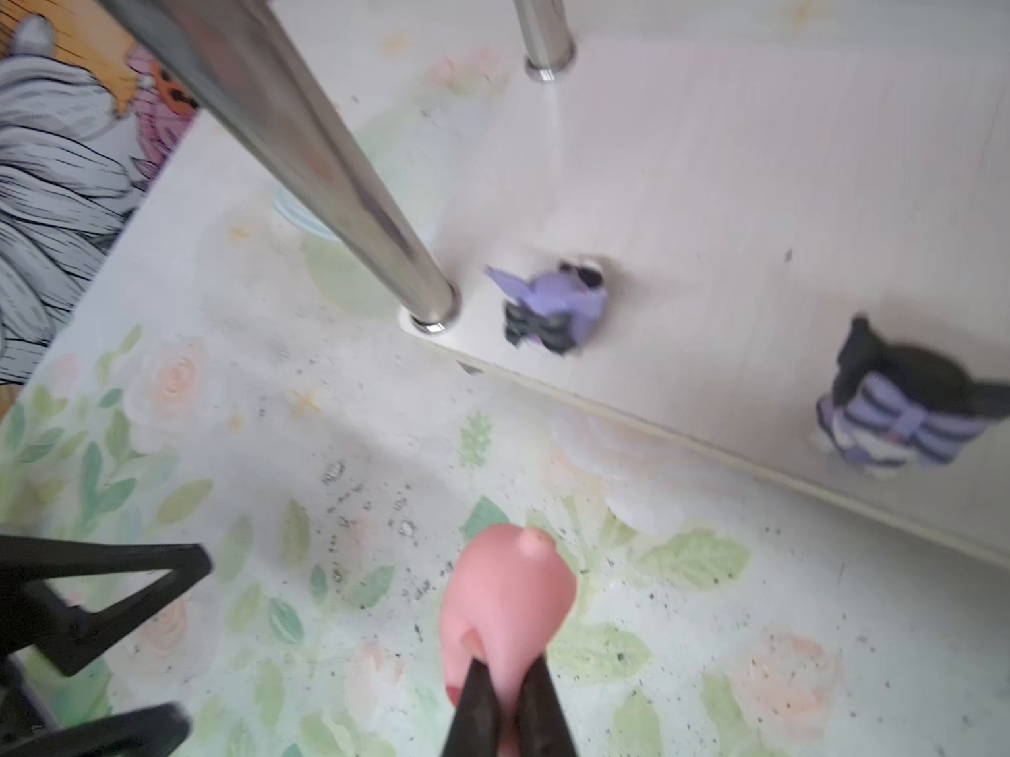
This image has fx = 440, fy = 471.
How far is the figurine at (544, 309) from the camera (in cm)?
17.7
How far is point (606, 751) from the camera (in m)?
0.225
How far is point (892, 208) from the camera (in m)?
0.190
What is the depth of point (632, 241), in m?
0.219
